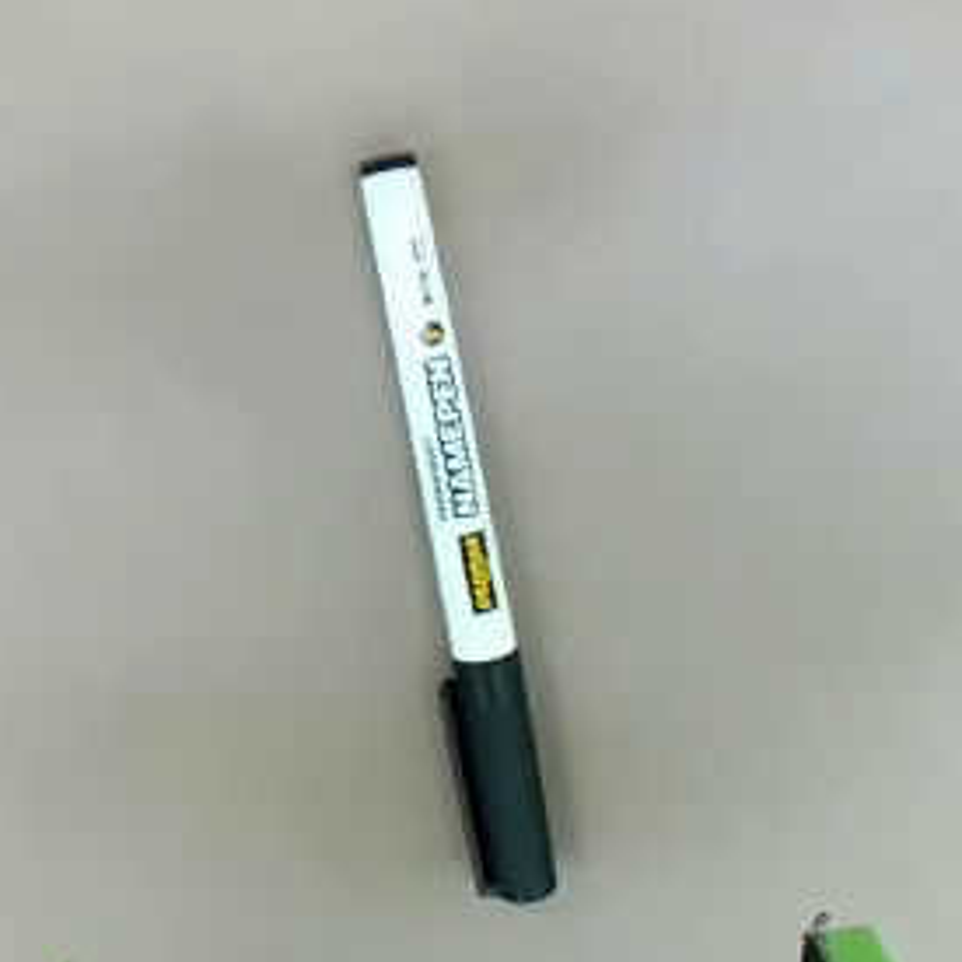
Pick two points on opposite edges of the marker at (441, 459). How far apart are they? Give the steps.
True size ≈ 13.6 cm
Endpoints: (387, 160), (522, 903)
Size in the image = √((522 − 387)² + (903 − 160)²) = 755 px
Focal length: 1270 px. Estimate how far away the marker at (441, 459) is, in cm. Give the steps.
Distance from the camera = focal length × true size ÷ size in the image = 1270 × 13.6 ÷ 755 = 22.9 cm
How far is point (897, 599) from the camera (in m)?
0.22
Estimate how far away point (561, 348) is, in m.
0.21
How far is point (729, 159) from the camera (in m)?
0.20
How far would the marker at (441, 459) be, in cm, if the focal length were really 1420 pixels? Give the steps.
Distance from the camera = focal length × true size ÷ size in the image = 1420 × 13.6 ÷ 755 = 25.6 cm
